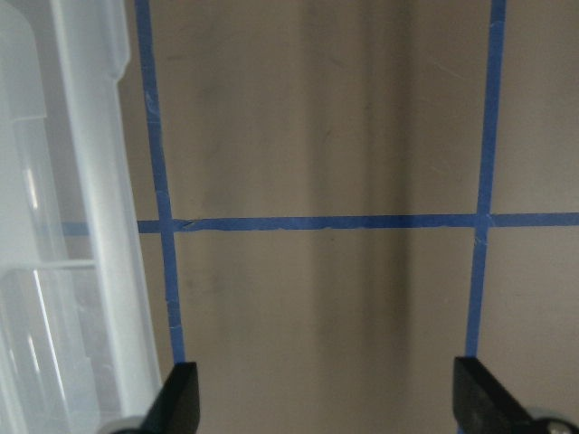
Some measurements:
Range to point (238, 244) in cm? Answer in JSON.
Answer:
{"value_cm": 31.8}
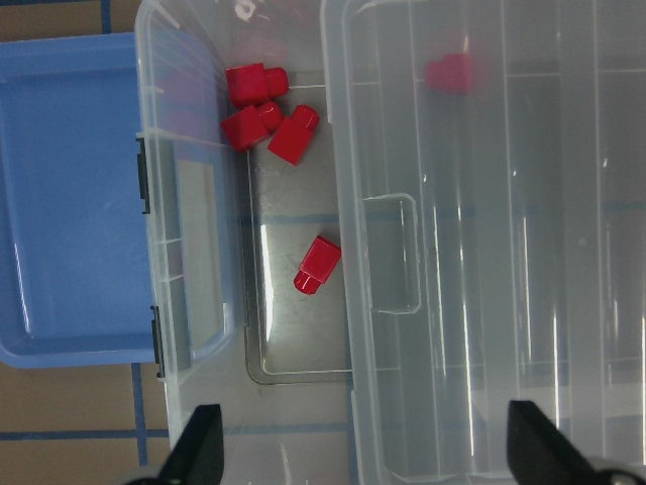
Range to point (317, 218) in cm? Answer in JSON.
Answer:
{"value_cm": 49.7}
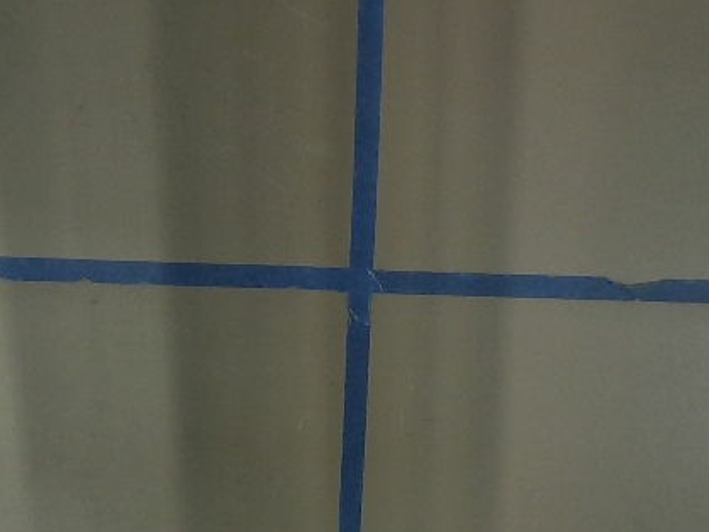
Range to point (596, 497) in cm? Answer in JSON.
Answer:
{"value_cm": 34.5}
